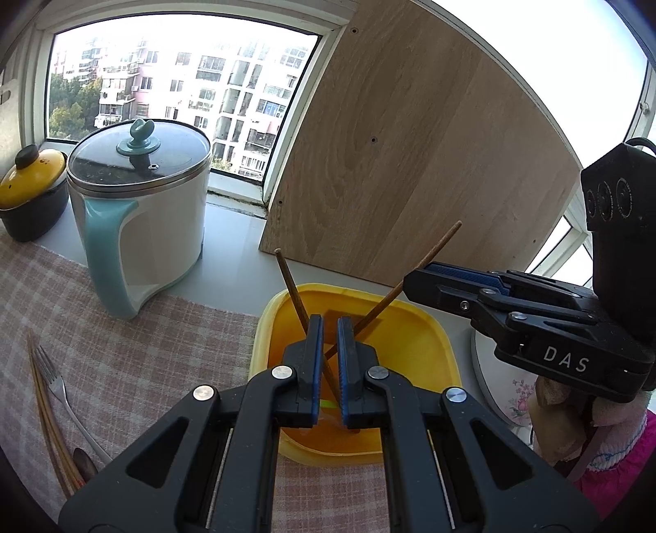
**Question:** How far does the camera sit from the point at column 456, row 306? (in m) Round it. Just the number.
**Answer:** 0.11

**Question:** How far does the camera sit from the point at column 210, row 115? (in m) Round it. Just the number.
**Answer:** 0.35

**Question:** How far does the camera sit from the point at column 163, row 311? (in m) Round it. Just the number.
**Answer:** 0.23

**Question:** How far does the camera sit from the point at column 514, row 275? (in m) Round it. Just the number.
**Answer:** 0.14

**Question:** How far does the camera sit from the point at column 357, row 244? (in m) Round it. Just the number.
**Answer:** 0.37

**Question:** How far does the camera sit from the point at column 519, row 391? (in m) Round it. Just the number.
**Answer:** 0.26

